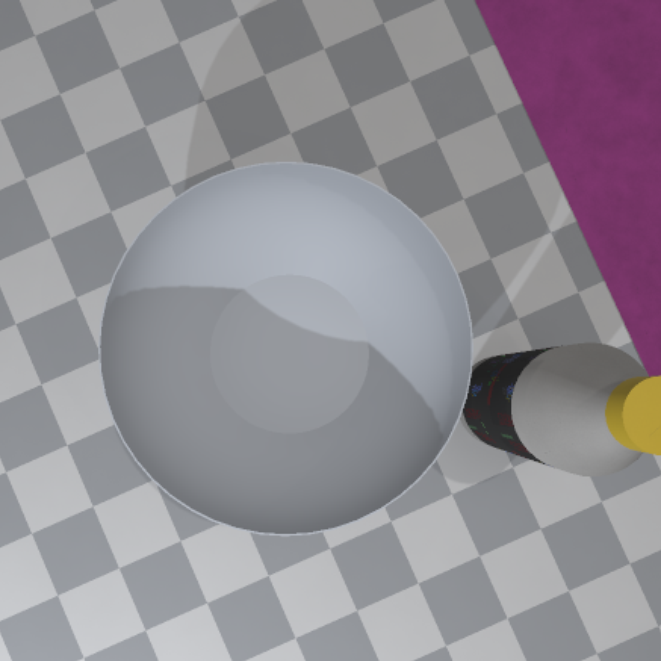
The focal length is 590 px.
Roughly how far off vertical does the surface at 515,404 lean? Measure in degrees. 0
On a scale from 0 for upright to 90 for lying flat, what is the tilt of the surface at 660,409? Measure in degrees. 90
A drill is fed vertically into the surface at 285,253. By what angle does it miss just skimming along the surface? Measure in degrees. 50
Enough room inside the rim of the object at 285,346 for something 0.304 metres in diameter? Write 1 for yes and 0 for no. 0
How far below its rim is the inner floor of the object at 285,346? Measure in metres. 0.075
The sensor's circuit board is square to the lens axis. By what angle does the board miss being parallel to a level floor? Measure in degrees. 6
